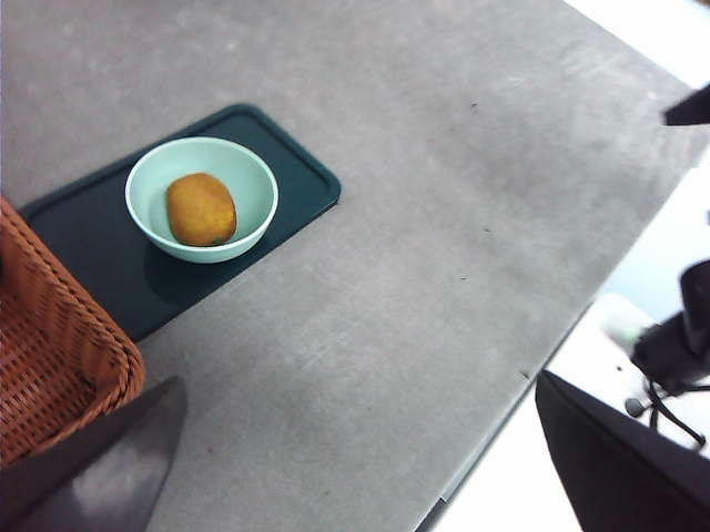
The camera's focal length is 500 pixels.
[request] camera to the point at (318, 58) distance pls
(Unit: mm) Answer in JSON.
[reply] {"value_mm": 640}
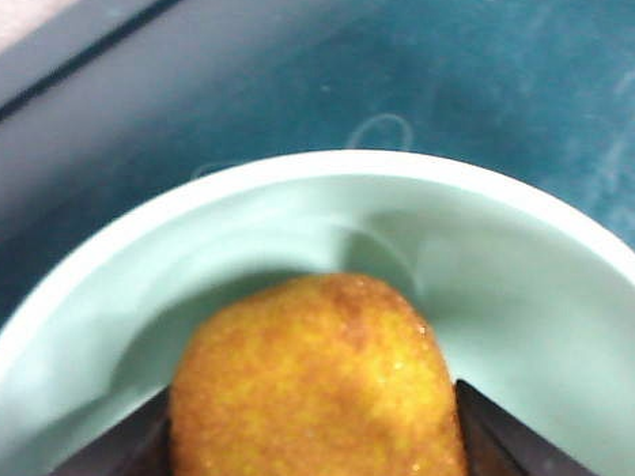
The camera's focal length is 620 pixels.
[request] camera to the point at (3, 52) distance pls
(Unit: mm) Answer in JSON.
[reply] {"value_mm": 143}
